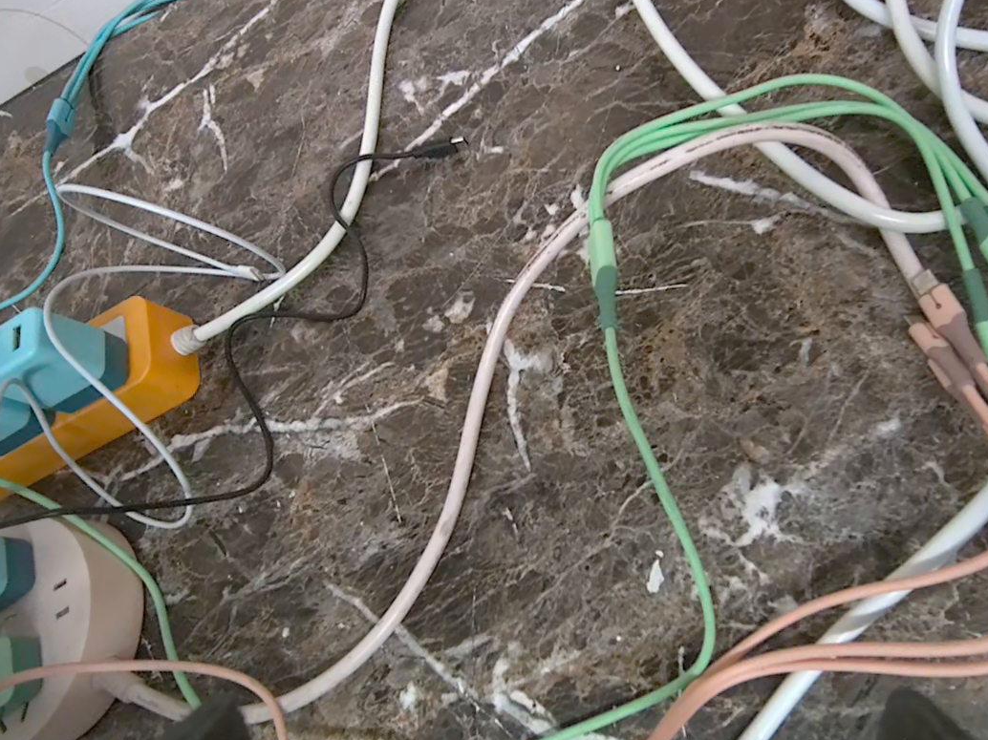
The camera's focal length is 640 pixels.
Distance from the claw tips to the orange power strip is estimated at 31.3 cm.
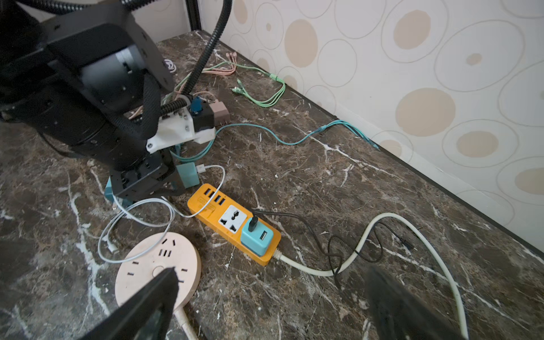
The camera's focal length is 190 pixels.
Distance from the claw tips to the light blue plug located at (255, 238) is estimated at 15.7 cm.
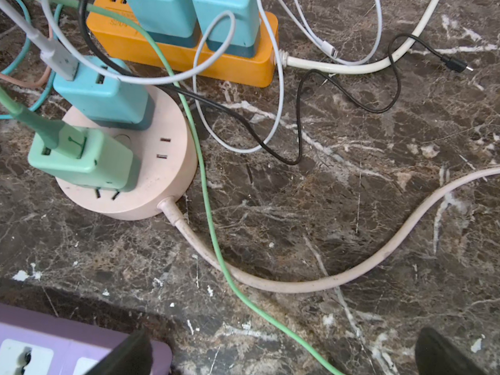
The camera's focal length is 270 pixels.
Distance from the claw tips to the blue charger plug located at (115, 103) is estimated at 16.4 cm.
